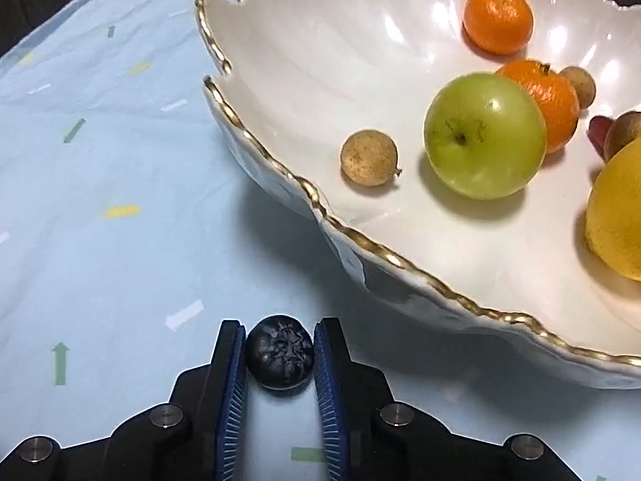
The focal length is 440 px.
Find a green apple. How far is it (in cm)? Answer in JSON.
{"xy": [483, 134], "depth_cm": 13.4}
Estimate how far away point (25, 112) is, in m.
0.215
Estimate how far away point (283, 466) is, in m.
0.112
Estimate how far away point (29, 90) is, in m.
0.229
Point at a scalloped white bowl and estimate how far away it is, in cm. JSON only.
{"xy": [342, 29], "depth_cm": 22.3}
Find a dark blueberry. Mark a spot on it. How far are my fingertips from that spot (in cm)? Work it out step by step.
Where the fingertips would meet: pixel (280, 339), depth ≈ 12.9 cm
Dark blueberry: pixel (281, 352), depth ≈ 12.0 cm
Forward = object depth − fingertip depth = 12.0 − 12.9 = -0.9 cm
Right of the fingertips ≈ 0.0 cm
Down from the fingertips ≈ 0.1 cm
Distance = √(forward² + right² + down²) = √((-0.9)² + 0.0² + 0.1²) = 0.9 cm
